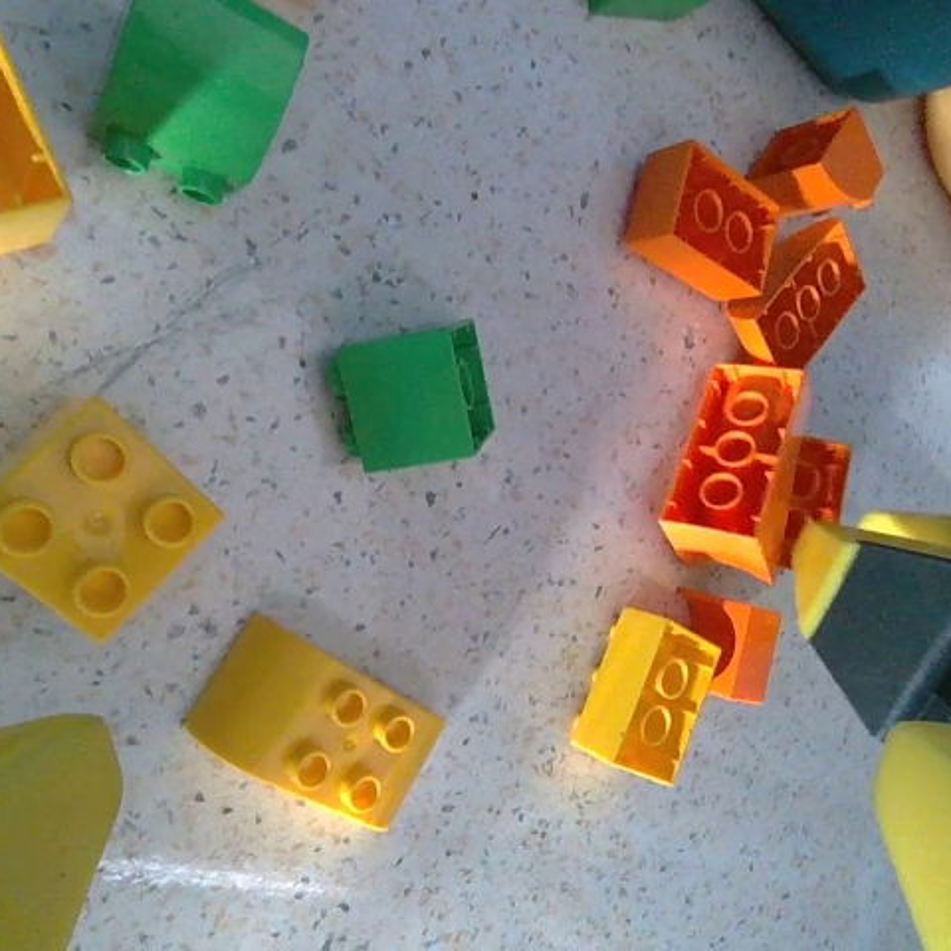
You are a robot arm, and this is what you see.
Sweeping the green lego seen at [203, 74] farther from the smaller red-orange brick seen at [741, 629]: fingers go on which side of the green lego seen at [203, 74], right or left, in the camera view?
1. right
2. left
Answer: 1
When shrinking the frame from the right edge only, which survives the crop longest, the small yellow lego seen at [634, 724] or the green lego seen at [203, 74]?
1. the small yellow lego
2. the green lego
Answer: 2
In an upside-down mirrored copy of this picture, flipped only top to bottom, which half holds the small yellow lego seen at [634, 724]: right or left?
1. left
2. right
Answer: 2
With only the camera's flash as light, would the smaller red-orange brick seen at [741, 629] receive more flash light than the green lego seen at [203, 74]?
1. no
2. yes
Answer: 1
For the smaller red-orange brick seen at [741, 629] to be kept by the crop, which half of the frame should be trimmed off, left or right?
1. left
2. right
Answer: 1
